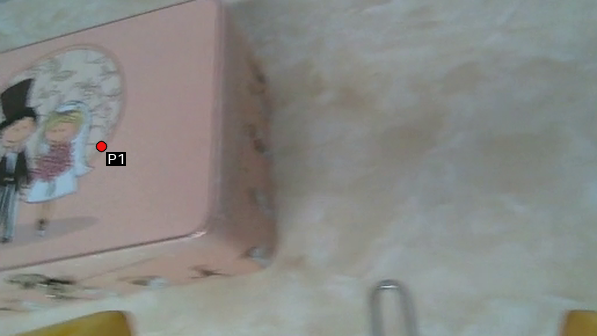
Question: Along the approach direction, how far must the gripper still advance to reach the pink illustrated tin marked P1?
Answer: 184 millimeters.

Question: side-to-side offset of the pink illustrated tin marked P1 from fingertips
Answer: 147 millimeters left.

